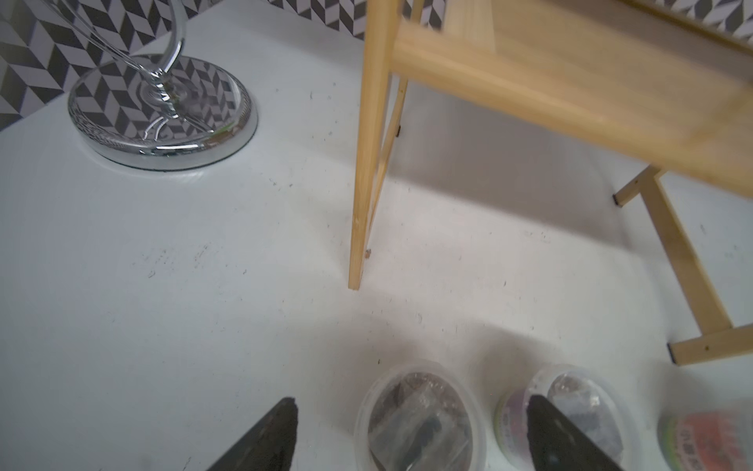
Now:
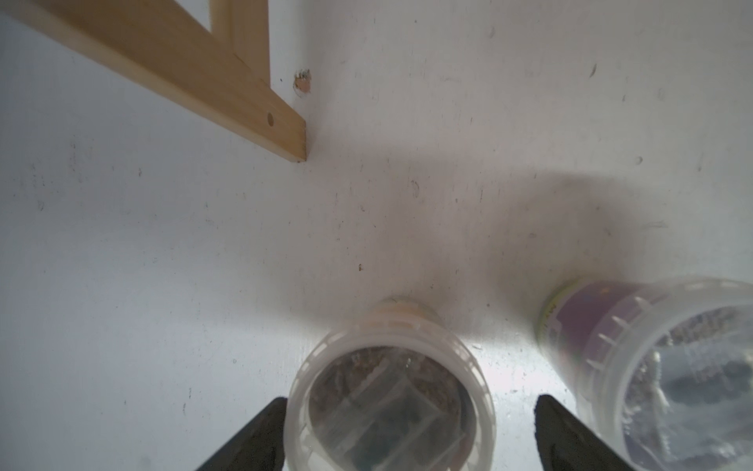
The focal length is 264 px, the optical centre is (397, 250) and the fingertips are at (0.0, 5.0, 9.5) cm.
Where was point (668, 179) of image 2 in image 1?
[548, 340]
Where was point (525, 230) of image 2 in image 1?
[481, 355]
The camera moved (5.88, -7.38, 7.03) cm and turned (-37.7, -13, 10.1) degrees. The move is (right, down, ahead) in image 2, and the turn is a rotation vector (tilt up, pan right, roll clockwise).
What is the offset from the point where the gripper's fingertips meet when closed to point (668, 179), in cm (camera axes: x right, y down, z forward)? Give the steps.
In image 1: (548, 340)
Lens distortion: small, but non-square pixels can throw off triangulation
Depth by eye ≈ 13.1 cm
Right of the camera = (x - centre x) · depth / focal length = (668 - 397) · 13.1 / 264 = 13.4 cm
Down from the camera = (y - centre y) · depth / focal length = (179 - 250) · 13.1 / 264 = -3.5 cm
From the fingertips = (right, down, depth) - fingertips = (13.4, -3.5, 13.1) - (0.0, 5.0, 9.5) = (13.4, -8.5, 3.6) cm
Between the fingers? no
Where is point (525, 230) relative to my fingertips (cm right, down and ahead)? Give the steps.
In image 1: (481, 355)
Lens distortion: small, but non-square pixels can throw off triangulation
Depth by eye ≈ 13.7 cm
Right of the camera = (x - centre x) · depth / focal length = (525 - 397) · 13.7 / 264 = 6.6 cm
Down from the camera = (y - centre y) · depth / focal length = (230 - 250) · 13.7 / 264 = -1.0 cm
From the fingertips = (right, down, depth) - fingertips = (6.6, -1.0, 13.7) - (0.0, 5.0, 9.5) = (6.6, -6.0, 4.2) cm
Between the fingers? no
